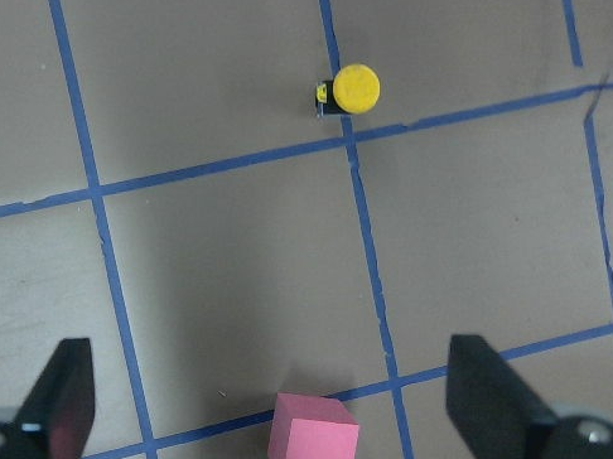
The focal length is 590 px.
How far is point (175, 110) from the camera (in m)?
0.526
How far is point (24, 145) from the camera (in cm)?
51.1
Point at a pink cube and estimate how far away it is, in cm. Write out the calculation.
Location: (313, 436)
Edges: (271, 437), (355, 450)
Span in pixels = √((355 − 271)² + (450 − 437)²) = 85 px
Actual span ≈ 7.3 cm
Distance = focal length × actual span ÷ span in pixels = 590 × 7.3 ÷ 85 = 50.7 cm
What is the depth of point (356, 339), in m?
0.554
